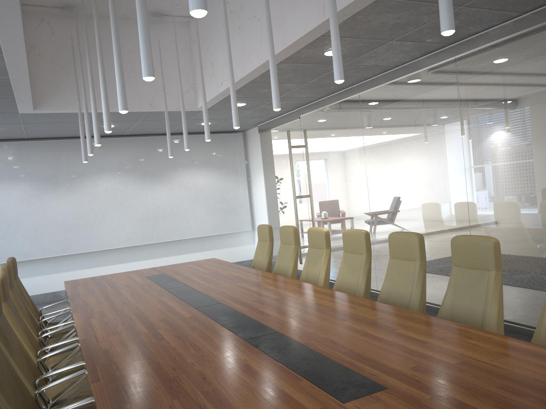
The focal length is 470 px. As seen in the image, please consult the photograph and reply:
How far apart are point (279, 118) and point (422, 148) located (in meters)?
4.30

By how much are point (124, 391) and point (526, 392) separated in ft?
6.61

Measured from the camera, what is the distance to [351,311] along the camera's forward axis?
12.4 feet

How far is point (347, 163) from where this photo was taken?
816 cm

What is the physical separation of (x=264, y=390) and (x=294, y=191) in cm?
730

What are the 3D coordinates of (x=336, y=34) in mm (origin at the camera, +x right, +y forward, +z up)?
(444, 3296, 1187)

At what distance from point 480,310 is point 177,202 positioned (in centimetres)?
856

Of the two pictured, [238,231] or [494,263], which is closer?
[494,263]

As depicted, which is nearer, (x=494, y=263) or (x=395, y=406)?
(x=395, y=406)

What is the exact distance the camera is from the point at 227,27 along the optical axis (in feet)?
16.7

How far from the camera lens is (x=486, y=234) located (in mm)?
5719

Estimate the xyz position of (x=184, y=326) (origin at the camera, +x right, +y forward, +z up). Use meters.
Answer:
(-0.72, 3.81, -0.98)

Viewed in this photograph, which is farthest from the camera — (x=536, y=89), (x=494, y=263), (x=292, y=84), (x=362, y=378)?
(x=292, y=84)

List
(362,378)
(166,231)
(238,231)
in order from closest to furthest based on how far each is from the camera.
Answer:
(362,378) → (166,231) → (238,231)

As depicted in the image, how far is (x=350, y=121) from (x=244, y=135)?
4.71 metres

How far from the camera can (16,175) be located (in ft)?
32.0

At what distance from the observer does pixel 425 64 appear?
629 cm

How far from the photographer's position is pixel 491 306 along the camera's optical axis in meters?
3.51

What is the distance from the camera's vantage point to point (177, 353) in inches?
124

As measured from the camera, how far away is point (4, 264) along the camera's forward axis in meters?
5.03

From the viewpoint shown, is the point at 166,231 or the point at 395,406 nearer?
the point at 395,406

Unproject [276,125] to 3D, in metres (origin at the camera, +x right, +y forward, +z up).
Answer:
(0.08, 10.39, 1.74)

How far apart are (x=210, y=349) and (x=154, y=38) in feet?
21.0
